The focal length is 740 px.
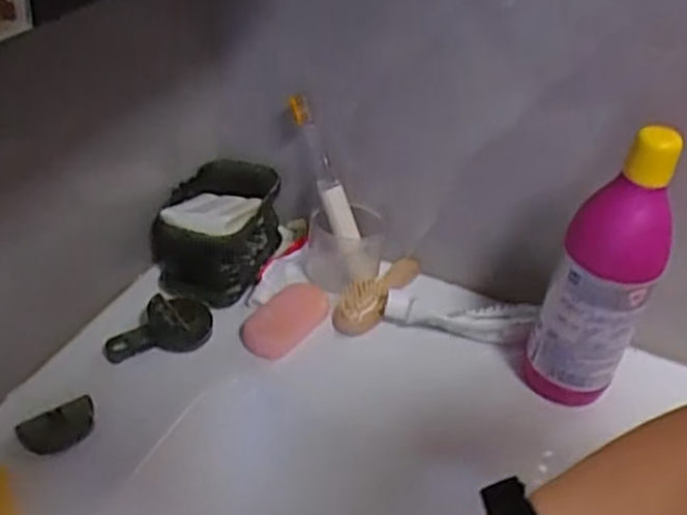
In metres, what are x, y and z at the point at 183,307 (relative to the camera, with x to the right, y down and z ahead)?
(-0.141, 0.044, 0.646)

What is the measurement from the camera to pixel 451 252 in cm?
73.3

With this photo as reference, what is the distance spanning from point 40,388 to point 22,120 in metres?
0.268

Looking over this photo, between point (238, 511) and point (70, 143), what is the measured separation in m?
0.380

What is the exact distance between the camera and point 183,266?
69.9cm

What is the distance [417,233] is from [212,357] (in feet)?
0.770

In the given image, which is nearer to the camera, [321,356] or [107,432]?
[107,432]

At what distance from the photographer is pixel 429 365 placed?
25.96 inches

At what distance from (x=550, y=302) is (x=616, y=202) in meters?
0.108

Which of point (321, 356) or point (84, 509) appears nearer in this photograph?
point (84, 509)

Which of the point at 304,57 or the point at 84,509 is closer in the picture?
the point at 84,509

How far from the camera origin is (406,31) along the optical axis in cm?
62.8

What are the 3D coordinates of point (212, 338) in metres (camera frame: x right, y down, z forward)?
(-0.114, 0.071, 0.640)

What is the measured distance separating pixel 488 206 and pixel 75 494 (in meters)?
0.432

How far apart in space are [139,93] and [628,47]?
41.3cm

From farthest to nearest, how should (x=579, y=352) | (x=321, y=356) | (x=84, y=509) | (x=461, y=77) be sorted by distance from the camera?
(x=461, y=77) > (x=321, y=356) > (x=579, y=352) > (x=84, y=509)

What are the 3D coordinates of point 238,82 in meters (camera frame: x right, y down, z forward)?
(-0.093, -0.155, 0.649)

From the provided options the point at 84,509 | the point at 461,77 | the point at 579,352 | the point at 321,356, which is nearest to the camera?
the point at 84,509

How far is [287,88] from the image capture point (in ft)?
2.172

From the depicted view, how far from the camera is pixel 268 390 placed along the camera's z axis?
614 millimetres

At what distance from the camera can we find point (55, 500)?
0.508 m

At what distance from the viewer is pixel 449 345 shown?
672 millimetres

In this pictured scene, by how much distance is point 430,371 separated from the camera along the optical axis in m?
0.654
